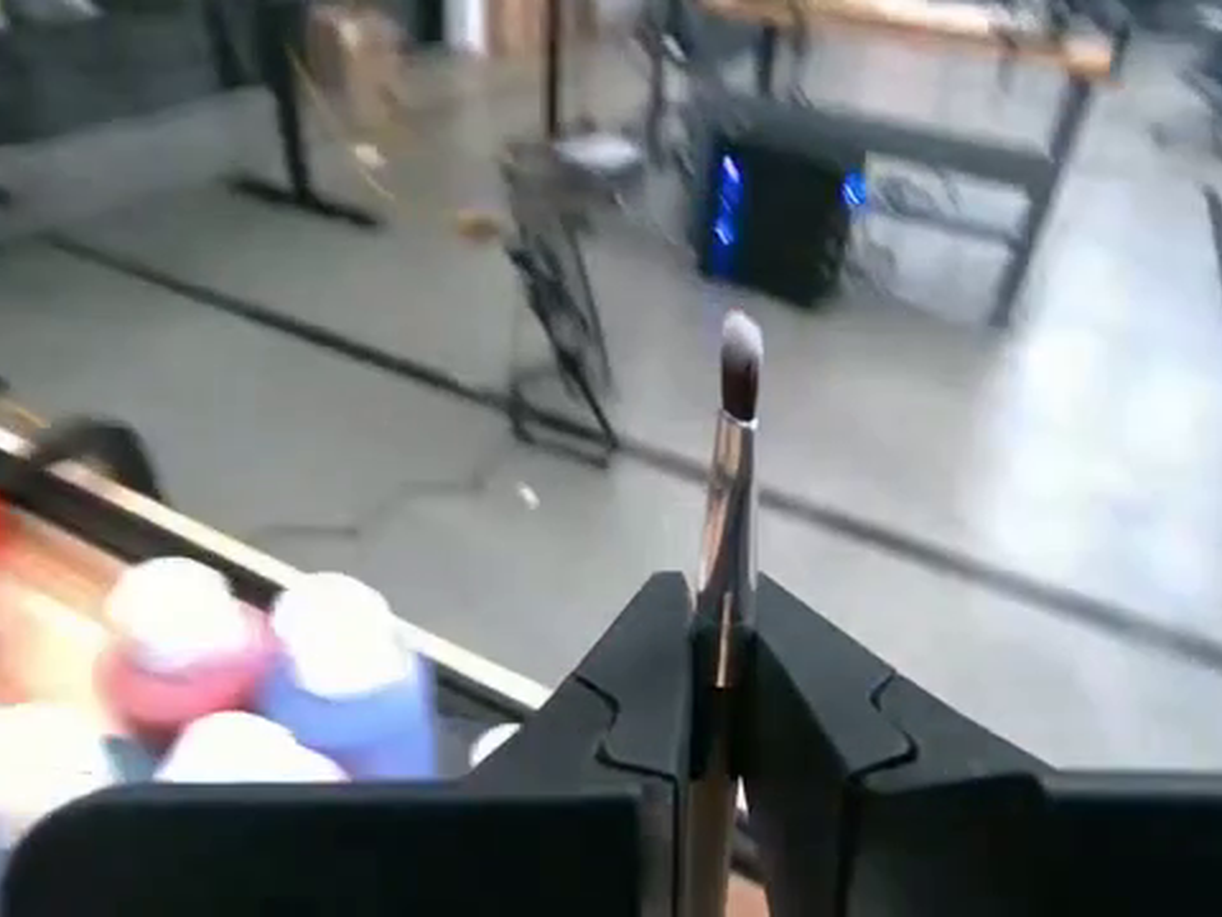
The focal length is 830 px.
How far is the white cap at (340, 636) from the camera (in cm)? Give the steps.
Real size ≈ 3.9 cm
Endpoints: (310, 573), (366, 691)
Size in the image = √((366 - 310)² + (691 - 573)²) = 131 px
Distance from the camera = focal length · real size / size in the image = 830 · 3.9 / 131 = 24.7 cm
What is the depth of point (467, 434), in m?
2.05
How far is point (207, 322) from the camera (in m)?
2.39
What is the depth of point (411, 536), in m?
1.74
